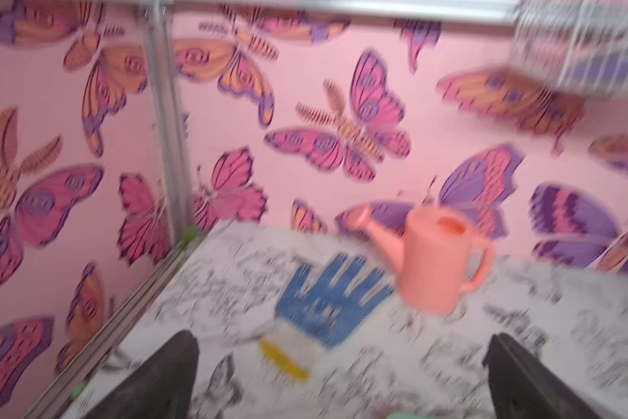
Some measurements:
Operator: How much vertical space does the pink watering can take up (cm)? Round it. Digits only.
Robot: 12
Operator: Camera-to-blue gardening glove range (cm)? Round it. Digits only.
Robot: 43
